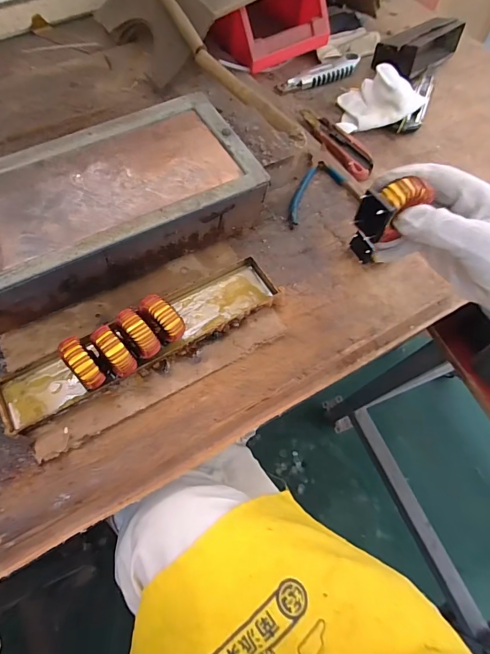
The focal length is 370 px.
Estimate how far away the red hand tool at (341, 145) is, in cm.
55.9
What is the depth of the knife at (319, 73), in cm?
64.1
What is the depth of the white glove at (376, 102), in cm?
57.8
